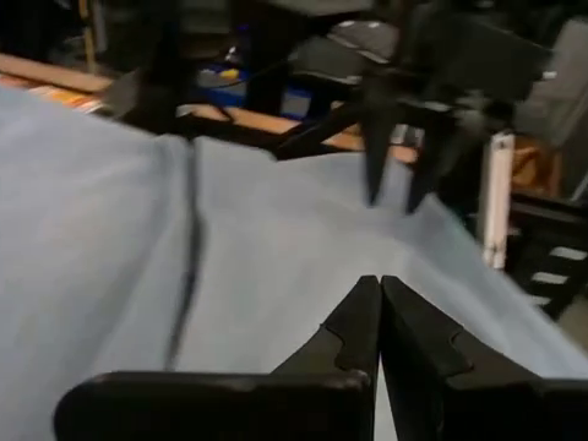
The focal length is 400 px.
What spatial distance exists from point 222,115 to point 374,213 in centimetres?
25.4

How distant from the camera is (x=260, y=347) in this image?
0.785 ft

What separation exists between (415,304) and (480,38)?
6.87 inches

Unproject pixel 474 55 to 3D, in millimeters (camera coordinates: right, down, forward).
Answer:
(95, -87, 200)

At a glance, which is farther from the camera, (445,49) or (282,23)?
(282,23)

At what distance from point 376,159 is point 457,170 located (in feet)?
0.79

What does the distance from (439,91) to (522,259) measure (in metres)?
0.36

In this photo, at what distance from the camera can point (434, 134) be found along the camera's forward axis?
28.9cm

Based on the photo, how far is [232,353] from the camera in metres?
0.23

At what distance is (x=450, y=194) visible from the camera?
1.552 ft

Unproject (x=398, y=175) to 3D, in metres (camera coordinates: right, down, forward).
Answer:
(0.101, -0.043, 0.376)

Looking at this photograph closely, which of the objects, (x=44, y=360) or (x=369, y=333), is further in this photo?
(x=44, y=360)

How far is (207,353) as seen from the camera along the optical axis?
8.92 inches

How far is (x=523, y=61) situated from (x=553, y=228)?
36.7 centimetres

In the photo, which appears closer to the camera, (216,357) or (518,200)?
(216,357)

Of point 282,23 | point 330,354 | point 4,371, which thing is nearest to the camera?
point 330,354

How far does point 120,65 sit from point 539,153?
1058 mm

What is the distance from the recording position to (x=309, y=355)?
6.3cm

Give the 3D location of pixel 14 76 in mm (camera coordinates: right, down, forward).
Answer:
(-328, -169, 496)

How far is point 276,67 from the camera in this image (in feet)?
2.43

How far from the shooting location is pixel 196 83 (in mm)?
426

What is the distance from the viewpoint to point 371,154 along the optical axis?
270mm

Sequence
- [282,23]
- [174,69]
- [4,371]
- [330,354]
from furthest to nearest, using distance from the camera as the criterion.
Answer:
[282,23]
[174,69]
[4,371]
[330,354]
